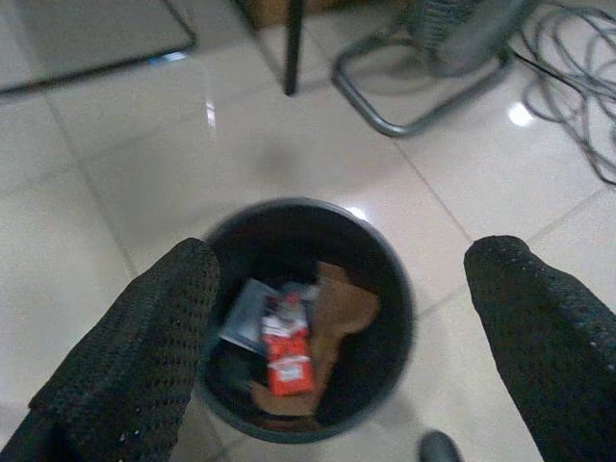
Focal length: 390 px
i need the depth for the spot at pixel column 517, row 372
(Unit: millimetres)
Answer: 78 mm
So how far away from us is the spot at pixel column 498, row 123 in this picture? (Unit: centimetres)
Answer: 83.9 cm
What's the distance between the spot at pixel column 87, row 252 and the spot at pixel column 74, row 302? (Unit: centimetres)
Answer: 8.1 cm
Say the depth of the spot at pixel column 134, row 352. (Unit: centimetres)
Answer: 6.0 cm
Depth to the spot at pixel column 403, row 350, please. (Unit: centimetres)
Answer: 39.9 cm
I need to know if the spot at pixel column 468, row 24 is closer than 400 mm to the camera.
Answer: No
